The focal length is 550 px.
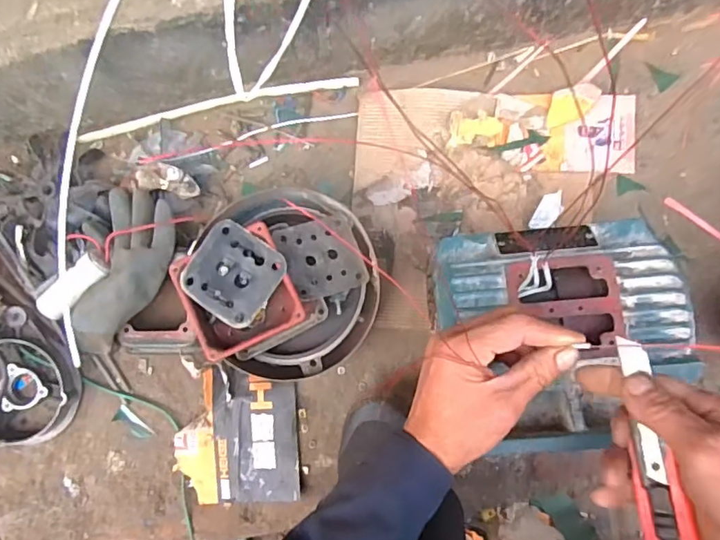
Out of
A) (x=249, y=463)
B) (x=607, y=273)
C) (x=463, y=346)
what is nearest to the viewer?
(x=463, y=346)

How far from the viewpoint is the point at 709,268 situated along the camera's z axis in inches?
24.33

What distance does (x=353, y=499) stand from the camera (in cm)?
37.3

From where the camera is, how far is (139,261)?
0.589m

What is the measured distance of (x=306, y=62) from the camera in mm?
643

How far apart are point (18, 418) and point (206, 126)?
1.396 ft

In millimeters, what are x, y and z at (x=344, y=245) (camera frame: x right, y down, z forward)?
(-17, -24, 569)

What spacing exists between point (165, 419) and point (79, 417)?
10.8 cm

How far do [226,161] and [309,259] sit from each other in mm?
207

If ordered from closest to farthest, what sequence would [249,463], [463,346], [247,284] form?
[463,346]
[247,284]
[249,463]

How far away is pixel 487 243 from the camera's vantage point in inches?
19.57

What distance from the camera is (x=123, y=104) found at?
66.3 centimetres

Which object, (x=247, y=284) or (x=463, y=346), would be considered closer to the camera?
(x=463, y=346)

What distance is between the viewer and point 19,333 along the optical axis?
64.4cm

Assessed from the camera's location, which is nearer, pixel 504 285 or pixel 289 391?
pixel 504 285

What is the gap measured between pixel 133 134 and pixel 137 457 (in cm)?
39.9

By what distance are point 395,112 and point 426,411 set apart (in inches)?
15.72

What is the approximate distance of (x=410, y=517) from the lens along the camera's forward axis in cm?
36.5

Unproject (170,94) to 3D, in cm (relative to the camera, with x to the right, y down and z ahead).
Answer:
(-22.5, -20.4, 66.2)

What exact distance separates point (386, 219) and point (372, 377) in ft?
0.605

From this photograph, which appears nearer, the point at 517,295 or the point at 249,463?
the point at 517,295

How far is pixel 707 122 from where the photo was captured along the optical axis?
2.145 feet

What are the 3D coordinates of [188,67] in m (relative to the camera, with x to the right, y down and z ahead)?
(-0.188, -0.220, 0.619)
